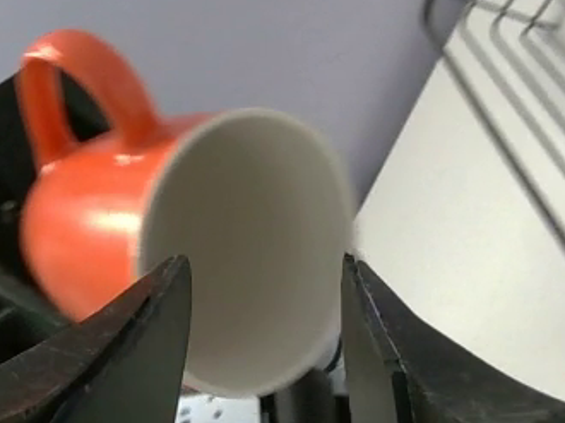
Of pixel <24, 261> and pixel <266, 184>, which has the smaller depth? Answer: Pixel <266, 184>.
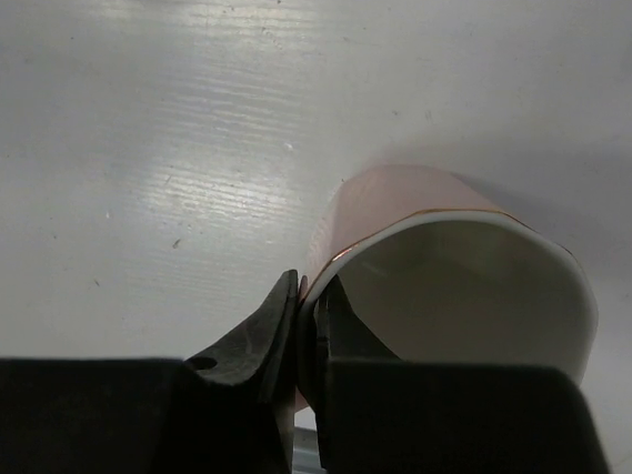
Of pixel <253, 348> and pixel <292, 221>, which has the smaller depth? Answer: Pixel <253, 348>.
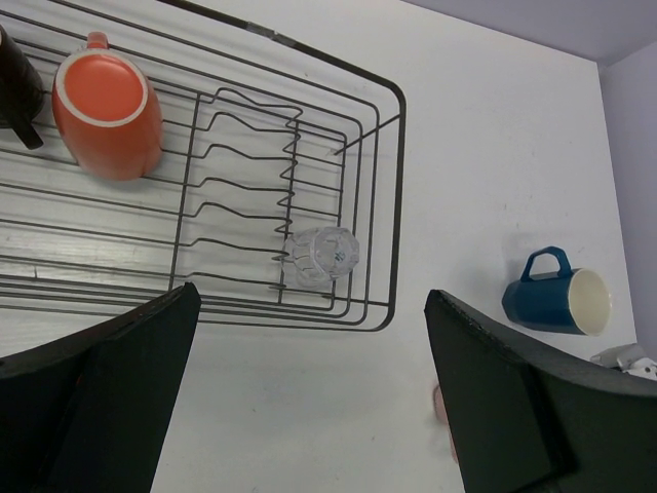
Of pixel <612, 77> and pixel <494, 57>, which has the smaller depth? Answer: Pixel <494, 57>.
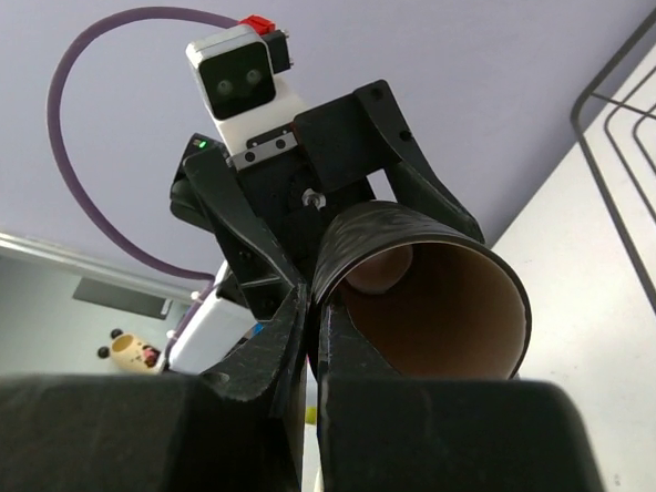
Of pixel <118, 211> and pixel <213, 304>, which has the smaller depth? Answer: Pixel <213, 304>.
